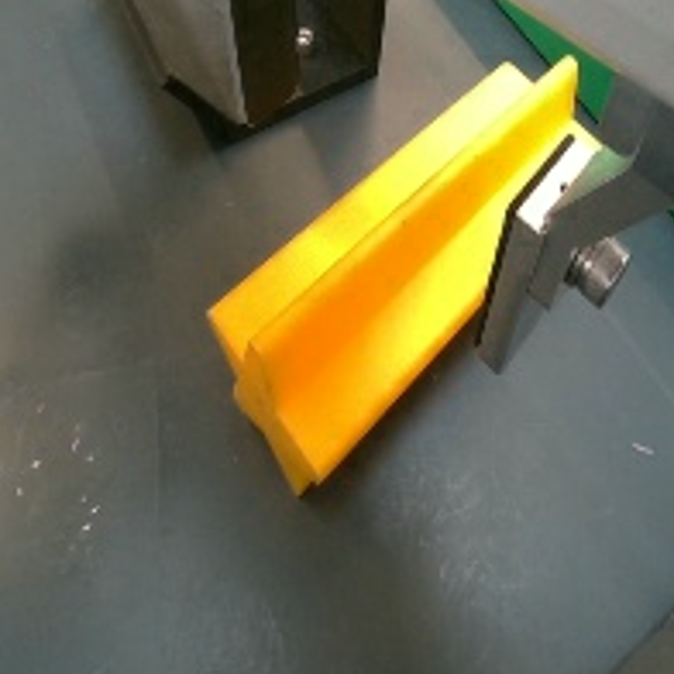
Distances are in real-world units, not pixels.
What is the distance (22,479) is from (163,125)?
0.421 ft

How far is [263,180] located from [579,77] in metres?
0.163

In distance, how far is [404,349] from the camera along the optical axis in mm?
164

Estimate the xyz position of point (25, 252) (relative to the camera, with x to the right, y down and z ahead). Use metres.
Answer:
(-0.123, -0.025, 0.213)

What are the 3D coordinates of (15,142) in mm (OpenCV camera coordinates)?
(-142, -64, 234)

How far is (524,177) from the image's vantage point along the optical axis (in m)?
0.195

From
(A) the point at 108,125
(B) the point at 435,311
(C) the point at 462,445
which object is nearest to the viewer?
(B) the point at 435,311

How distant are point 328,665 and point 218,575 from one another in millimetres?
39

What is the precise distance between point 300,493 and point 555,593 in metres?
0.085

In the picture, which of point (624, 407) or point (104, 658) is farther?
point (624, 407)

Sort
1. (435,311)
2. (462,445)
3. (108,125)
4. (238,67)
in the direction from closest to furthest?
(238,67), (435,311), (462,445), (108,125)

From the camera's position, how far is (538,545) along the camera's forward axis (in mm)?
178

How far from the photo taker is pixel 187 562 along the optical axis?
0.559 feet

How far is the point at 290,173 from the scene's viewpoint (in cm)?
23.6

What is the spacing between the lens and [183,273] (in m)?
0.213

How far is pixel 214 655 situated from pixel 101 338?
9.5 cm

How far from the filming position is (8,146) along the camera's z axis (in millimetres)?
234

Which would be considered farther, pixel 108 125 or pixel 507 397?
pixel 108 125

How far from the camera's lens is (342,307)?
0.156 m

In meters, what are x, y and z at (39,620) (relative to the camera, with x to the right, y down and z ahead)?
(-0.088, 0.063, 0.162)

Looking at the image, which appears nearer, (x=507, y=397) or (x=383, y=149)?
(x=507, y=397)

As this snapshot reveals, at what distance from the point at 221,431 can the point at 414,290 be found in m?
0.076

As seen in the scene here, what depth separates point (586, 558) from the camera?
0.177 metres
